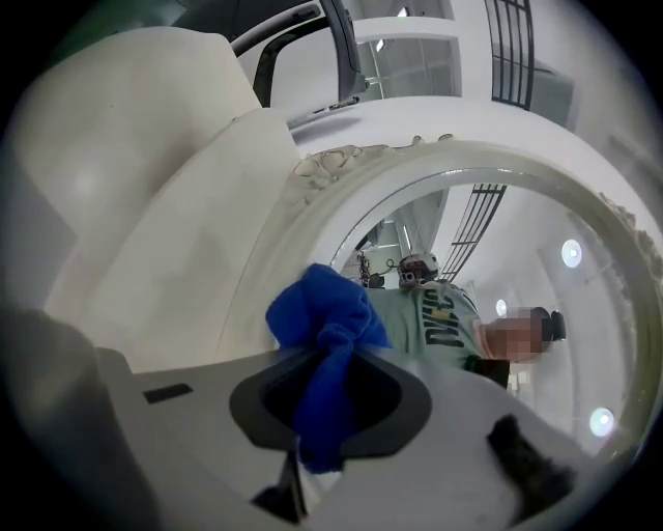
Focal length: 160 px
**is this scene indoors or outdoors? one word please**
indoors

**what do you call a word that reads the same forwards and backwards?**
it's called a palindrome.

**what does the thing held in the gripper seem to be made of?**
it looks like soft fabric, maybe a towel-like material.

**The spot at (329, 176) or the spot at (350, 189), farther from camera?**
The spot at (329, 176) sits farther back.

**is the blue cloth at (325, 333) further away than 20 cm from cam
(yes/no)**
no

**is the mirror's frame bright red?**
no, the mirror's frame is white or cream.

